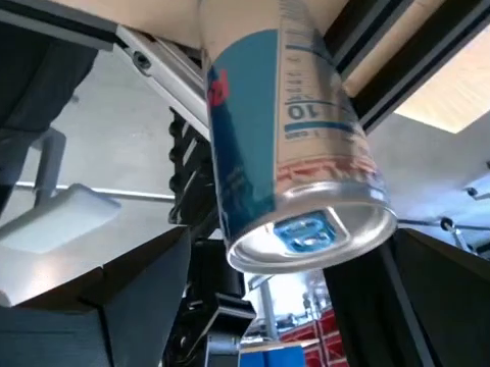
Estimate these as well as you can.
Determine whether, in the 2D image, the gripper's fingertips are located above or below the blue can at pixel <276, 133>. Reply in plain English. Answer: In the 2D image, the gripper's fingertips are below the blue can at pixel <276, 133>.
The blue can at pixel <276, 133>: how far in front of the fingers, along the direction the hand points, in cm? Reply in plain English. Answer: In the pointing direction, the distance still to close between the jaws and the blue can at pixel <276, 133> is 0.9 centimetres.
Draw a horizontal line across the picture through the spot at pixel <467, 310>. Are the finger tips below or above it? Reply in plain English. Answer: In the picture, the finger tips are above the spot at pixel <467, 310>.
